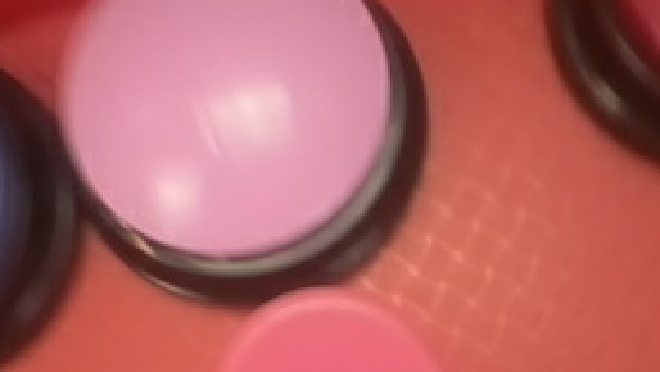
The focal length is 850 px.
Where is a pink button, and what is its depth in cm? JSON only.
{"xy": [227, 101], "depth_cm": 18.2}
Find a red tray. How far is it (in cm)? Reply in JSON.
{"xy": [638, 316], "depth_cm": 20.8}
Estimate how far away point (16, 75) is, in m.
0.224
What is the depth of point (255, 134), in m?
0.182
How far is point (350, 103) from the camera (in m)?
0.183
